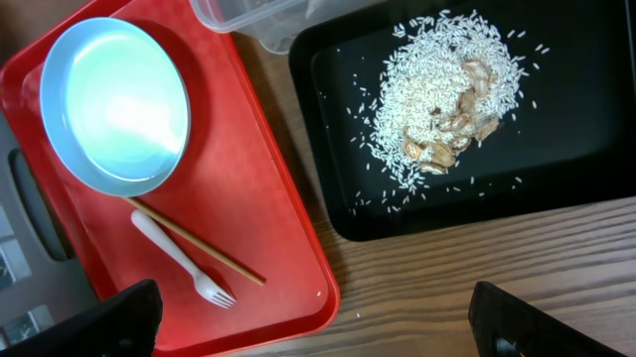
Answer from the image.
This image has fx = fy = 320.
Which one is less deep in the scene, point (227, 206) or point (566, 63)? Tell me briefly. Should be point (566, 63).
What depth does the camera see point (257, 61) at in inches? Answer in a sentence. It's 12.4 in away.
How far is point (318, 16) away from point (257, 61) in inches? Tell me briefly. Around 3.3 in, point to point.
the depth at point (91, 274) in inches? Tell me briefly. Around 15.8 in.
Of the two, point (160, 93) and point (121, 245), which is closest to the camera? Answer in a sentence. It looks like point (160, 93) is nearer.
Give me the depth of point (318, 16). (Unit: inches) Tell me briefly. About 10.0 in.
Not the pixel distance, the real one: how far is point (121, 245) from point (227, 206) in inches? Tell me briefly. Close to 6.2 in.
